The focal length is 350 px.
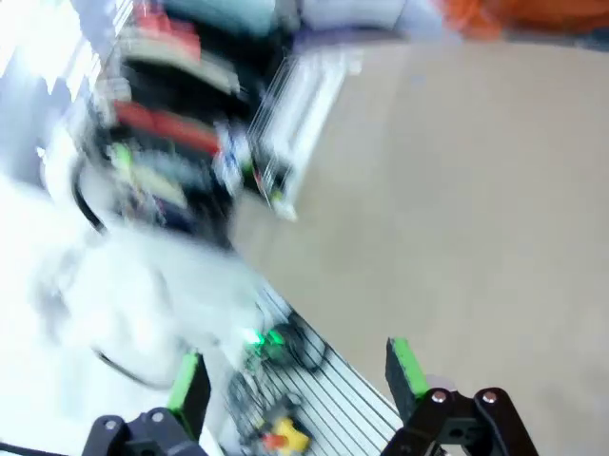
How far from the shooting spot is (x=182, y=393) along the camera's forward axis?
0.107 m

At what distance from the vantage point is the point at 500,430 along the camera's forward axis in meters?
0.075

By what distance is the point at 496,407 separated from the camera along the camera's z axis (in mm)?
83

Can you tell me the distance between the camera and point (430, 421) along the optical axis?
0.086 metres

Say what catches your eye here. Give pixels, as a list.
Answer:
- dispenser (300, 90)

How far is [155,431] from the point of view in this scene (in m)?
0.081

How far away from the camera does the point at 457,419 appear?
87mm
